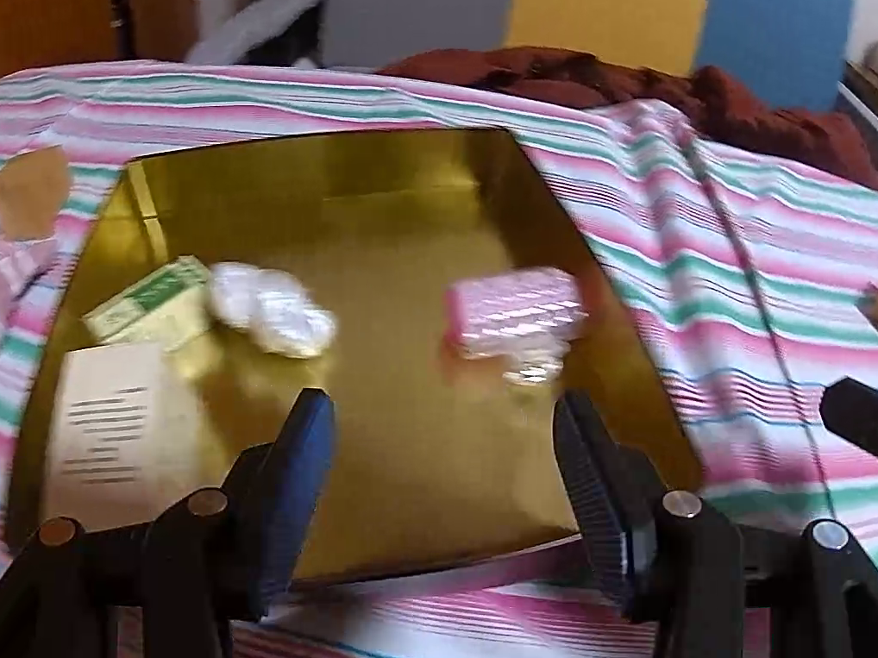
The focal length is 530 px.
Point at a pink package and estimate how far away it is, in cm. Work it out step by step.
Location: (516, 312)
Edges: (448, 326), (581, 326)
Span in the image = 581 - 448 = 133 px
Real span ~ 6.8 cm
Distance = focal length * real span / span in the image = 530 * 6.8 / 133 = 27.1 cm
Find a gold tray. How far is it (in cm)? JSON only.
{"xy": [421, 191], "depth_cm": 37.6}
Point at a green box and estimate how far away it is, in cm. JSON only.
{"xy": [153, 303], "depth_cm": 24.2}
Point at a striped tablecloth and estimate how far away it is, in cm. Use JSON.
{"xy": [731, 243], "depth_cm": 37.1}
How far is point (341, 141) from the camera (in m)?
0.343
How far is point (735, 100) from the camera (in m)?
0.718
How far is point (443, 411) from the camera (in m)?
0.248
